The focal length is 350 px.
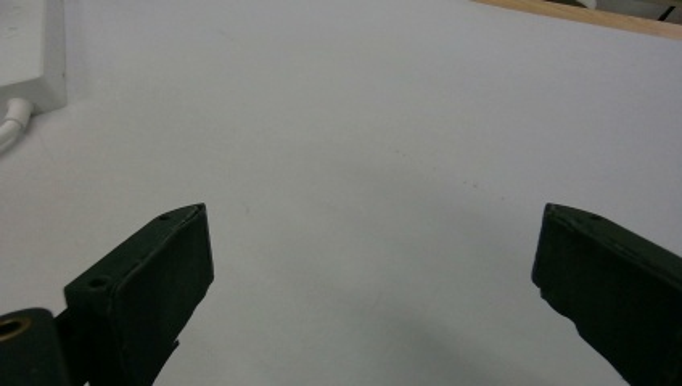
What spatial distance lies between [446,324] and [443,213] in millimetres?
54

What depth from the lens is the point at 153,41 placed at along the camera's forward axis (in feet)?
0.955

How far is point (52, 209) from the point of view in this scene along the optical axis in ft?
0.570

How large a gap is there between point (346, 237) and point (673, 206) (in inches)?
6.24

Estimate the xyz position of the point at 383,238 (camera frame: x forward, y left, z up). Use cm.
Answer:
(15.9, -2.0, -2.1)

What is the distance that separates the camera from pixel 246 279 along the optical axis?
0.147 metres

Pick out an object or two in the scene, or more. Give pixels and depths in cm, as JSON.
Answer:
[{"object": "power strip", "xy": [32, 49], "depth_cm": 23.7}]

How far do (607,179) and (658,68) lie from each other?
140mm

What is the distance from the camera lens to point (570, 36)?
0.282m

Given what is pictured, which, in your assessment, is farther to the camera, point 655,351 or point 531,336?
point 531,336

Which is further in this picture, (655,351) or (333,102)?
(333,102)

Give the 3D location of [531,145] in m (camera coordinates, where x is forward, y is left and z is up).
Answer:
(0.198, -0.109, 0.027)

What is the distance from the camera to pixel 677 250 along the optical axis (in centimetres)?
15.2

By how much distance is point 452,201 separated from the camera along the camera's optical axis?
0.565 ft

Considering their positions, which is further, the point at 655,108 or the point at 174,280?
the point at 655,108

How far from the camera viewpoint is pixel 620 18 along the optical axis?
0.323m

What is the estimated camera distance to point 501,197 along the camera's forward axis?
0.174 meters

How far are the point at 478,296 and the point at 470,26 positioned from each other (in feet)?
0.815
